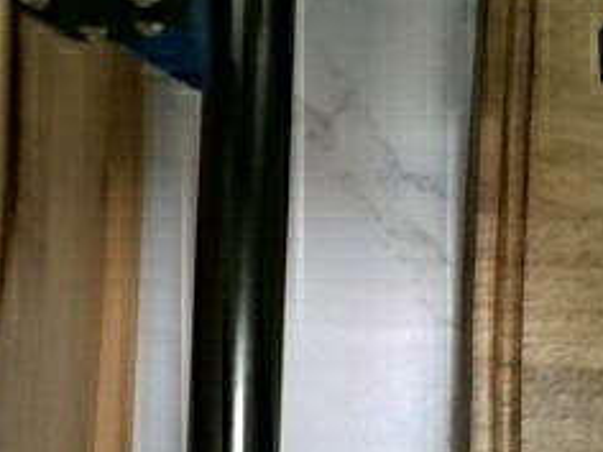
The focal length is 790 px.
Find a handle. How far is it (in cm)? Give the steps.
Position in the image: (241, 310)
Edge pixels: (195, 297), (281, 300)
Span in the image = √((281 - 195)² + (300 - 297)²) = 86 px
Physical span ≈ 1.9 cm
Distance from the camera = focal length × physical span / span in the image = 790 × 1.9 / 86 = 17.5 cm
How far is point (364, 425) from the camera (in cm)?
25.7
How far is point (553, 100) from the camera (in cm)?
24.6
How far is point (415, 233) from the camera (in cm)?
26.0
